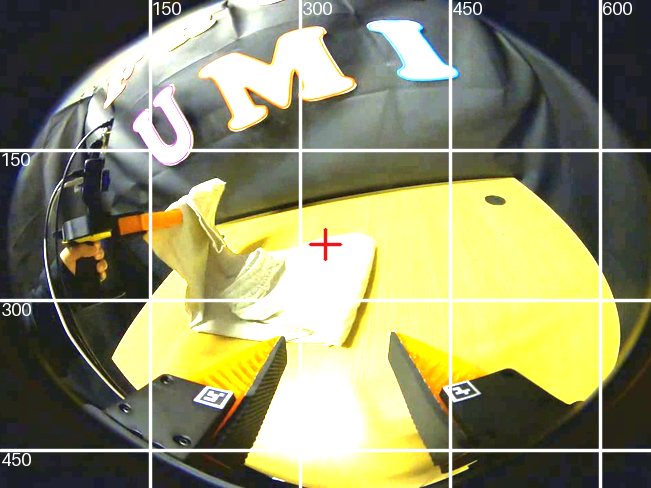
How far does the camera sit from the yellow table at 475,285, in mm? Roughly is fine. 266 mm
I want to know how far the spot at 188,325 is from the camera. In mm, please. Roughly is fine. 389 mm
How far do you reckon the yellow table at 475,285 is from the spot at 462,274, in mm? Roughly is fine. 30 mm
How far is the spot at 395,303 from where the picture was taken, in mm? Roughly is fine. 297 mm
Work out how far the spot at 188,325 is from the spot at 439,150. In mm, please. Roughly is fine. 808 mm
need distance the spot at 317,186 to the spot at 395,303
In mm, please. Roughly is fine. 497 mm
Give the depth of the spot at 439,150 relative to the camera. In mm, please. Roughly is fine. 492 mm
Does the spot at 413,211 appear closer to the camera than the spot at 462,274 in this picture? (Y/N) N
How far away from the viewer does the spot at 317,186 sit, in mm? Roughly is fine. 666 mm
